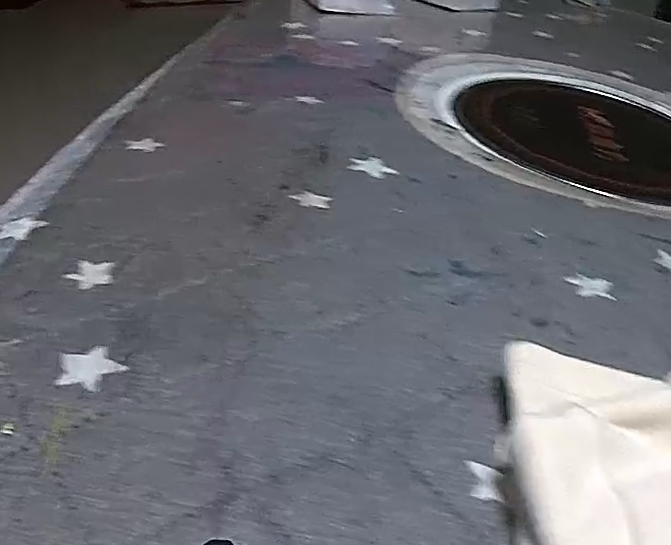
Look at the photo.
[request] Farther one, the grey star-patterned table at pixel (244, 307) or the round black hotplate at pixel (590, 144)?
[reply] Looks like the round black hotplate.
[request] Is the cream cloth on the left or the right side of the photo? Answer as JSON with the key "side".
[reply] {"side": "right"}
[request] Estimate how far the grey star-patterned table at pixel (244, 307) lies from the round black hotplate at pixel (590, 144) in the physical scene.
[reply] About 13.0 inches apart.
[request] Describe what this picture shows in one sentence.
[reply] A grey surface patterned with stars has a round dark disc with a pale rim on it and a piece of cream cloth.
[request] I'm checking: the spot at (610, 20) further than 60 inches from the camera? (yes/no)
[reply] No
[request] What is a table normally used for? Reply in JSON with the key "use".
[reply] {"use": "putting things on, or sitting at to eat or work"}
